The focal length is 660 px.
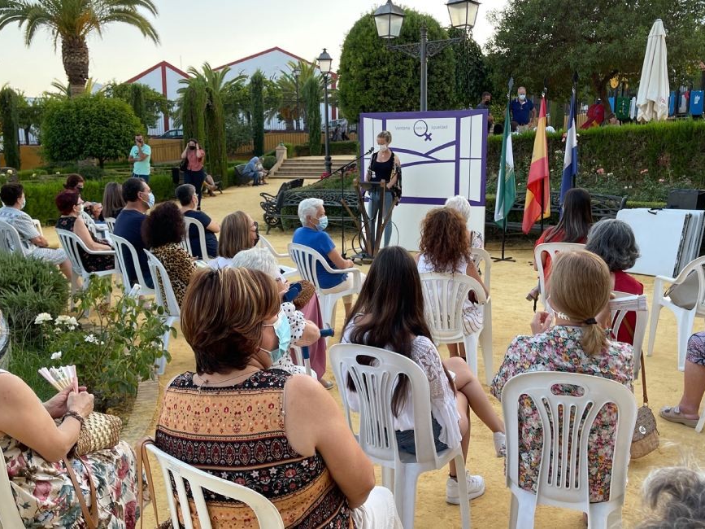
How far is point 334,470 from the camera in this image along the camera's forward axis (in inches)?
65.7

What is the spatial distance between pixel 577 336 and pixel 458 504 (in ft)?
3.43

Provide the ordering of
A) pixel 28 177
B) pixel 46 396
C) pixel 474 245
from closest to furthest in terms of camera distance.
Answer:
pixel 46 396 → pixel 474 245 → pixel 28 177

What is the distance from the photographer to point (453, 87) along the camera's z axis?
623 inches

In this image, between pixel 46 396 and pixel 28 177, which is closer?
pixel 46 396

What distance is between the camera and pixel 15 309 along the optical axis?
4594 millimetres

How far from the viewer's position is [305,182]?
1978 centimetres

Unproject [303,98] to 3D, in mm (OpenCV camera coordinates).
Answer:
(-2490, -8524, 34141)

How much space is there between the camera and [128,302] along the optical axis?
3.96 metres

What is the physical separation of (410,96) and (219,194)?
6148mm

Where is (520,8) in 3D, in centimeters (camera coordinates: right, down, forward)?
(480, -729, 1882)

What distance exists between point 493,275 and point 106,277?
14.0 feet

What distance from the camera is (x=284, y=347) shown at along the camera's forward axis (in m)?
2.69

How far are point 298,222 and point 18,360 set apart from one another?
27.4ft

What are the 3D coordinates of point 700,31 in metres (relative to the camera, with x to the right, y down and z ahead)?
(9.33, -6.25, 17.57)

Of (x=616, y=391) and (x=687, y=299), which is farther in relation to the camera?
(x=687, y=299)

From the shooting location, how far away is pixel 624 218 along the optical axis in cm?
780

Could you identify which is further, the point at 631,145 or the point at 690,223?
the point at 631,145

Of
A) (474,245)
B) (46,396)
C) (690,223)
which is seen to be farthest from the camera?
(690,223)

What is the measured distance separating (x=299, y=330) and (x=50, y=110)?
1846 cm

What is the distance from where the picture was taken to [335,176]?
1619cm

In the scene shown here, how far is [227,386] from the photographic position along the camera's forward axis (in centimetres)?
165

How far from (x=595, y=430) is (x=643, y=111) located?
9.92 m
